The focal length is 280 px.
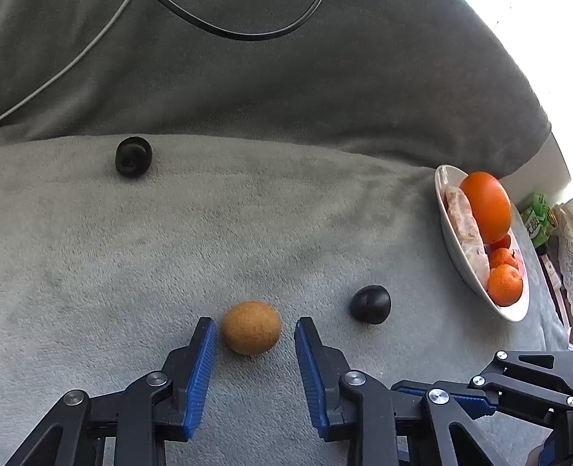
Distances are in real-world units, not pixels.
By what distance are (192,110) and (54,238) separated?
142 mm

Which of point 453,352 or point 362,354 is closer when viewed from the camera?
point 362,354

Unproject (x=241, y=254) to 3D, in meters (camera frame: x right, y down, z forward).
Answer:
(-0.024, 0.012, 0.152)

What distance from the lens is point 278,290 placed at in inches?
5.93

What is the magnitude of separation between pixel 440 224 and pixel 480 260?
0.058 m

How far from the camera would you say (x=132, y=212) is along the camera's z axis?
0.453 feet

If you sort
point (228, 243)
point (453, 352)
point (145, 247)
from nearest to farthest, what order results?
point (145, 247)
point (228, 243)
point (453, 352)

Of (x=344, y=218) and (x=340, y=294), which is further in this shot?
(x=344, y=218)

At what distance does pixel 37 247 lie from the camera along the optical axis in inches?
4.09

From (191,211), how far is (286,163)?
0.270 ft

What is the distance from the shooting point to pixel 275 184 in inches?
7.40

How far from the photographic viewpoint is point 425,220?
24.4cm

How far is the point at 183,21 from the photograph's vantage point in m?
0.141

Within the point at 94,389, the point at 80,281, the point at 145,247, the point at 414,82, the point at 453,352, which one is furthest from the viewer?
the point at 414,82

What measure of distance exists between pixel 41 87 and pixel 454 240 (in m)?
0.339

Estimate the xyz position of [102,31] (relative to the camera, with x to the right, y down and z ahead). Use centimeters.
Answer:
(-11.5, -13.8, 12.2)

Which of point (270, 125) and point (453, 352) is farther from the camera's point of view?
point (270, 125)

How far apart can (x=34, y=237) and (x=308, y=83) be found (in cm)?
22.4

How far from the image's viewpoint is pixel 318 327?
0.485ft

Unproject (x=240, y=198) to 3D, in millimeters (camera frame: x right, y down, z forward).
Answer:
(-28, -21, 171)

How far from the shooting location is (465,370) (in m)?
0.175

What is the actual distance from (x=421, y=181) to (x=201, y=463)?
299 millimetres

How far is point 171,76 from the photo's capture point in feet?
0.575
